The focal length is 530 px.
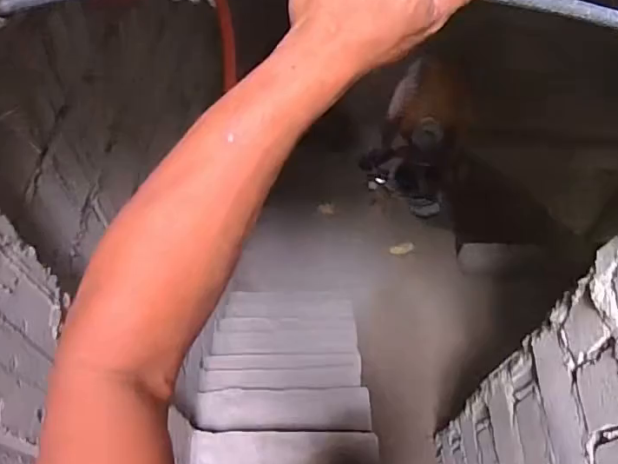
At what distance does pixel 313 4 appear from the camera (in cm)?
32.8

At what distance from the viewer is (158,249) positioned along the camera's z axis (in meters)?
0.281

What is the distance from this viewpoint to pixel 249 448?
1716 mm

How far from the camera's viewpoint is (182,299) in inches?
11.40

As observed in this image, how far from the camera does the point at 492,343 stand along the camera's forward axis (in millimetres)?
3041

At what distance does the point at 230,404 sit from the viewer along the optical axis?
1.984m
